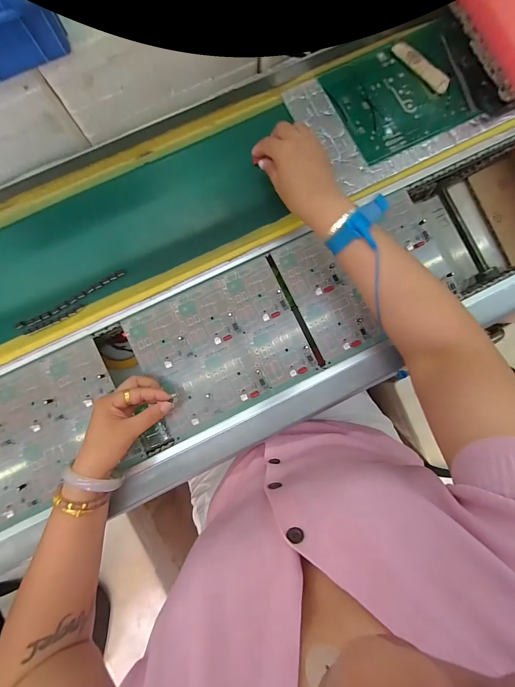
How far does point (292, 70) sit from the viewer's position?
0.417 meters

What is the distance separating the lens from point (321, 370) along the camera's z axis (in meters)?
0.400

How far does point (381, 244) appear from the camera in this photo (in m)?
0.321

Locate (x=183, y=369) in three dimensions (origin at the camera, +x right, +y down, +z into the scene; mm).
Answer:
(-99, 35, 395)

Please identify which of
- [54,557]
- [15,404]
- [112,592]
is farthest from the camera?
[112,592]

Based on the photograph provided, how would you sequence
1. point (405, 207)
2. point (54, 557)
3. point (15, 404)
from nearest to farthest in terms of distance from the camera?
point (54, 557), point (15, 404), point (405, 207)

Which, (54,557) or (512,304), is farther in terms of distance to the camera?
(512,304)

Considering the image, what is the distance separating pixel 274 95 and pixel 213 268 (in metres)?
0.260

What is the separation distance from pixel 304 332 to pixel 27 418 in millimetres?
383

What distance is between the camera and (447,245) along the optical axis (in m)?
0.538

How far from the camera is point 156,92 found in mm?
429

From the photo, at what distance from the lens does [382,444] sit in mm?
452

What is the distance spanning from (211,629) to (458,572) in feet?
0.574

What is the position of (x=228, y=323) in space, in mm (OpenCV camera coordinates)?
(-39, -27, 400)

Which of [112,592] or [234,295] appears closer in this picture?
[234,295]

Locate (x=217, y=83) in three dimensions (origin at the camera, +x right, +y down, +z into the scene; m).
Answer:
(-0.062, -0.403, 0.454)

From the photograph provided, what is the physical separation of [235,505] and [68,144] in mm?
544

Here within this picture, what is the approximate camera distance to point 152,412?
0.336 meters

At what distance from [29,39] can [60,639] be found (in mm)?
613

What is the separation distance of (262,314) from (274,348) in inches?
1.94

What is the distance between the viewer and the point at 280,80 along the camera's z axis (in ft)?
1.361

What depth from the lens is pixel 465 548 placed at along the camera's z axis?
7.38 inches

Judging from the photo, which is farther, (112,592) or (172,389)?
(112,592)
